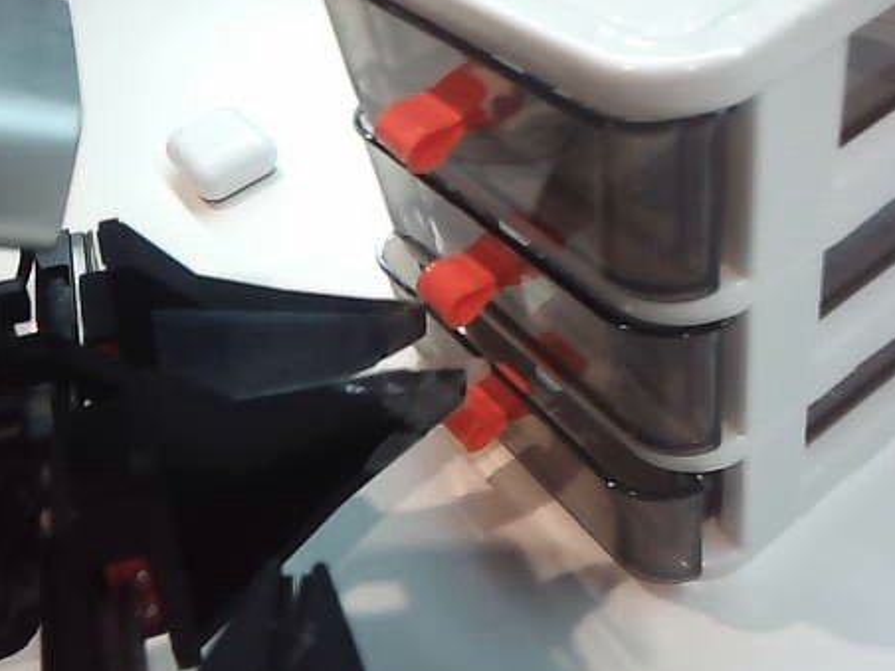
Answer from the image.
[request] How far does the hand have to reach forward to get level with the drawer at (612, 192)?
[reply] 0.086 metres.
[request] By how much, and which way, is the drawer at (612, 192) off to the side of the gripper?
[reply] Right by 0.049 metres.
